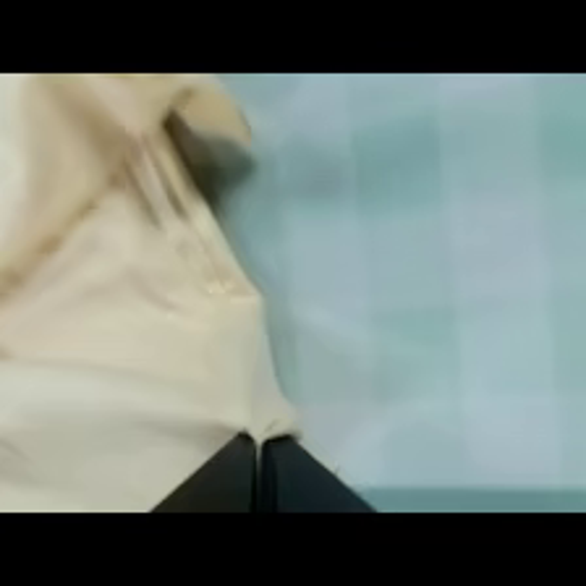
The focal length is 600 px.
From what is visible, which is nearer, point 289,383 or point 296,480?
point 296,480

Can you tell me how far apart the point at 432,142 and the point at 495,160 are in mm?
28

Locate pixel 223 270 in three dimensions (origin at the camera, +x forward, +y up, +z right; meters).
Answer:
(0.307, 0.028, -0.015)

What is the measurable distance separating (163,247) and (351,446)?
0.137m

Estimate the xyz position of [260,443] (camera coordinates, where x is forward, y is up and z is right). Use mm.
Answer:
(179, -35, 2)

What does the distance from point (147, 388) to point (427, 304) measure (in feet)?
0.474

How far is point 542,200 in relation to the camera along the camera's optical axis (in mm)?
253

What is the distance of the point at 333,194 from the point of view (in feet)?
0.947

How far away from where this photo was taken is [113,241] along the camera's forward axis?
29.9cm

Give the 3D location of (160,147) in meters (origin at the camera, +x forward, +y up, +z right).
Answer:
(0.290, 0.086, -0.045)

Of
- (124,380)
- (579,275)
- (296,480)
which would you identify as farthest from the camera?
(124,380)

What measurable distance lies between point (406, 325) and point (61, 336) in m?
0.177

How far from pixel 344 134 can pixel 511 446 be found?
0.162 m

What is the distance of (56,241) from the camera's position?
30.3 centimetres

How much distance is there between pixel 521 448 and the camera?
0.268 m

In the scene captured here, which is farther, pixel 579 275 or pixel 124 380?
pixel 124 380

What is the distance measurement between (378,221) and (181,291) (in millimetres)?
102

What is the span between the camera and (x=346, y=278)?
293mm

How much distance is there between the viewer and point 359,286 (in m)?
0.290

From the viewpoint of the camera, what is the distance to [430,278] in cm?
27.6

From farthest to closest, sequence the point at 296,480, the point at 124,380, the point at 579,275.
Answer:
1. the point at 124,380
2. the point at 579,275
3. the point at 296,480

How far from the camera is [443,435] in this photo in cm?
28.2

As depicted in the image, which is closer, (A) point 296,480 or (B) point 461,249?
(A) point 296,480
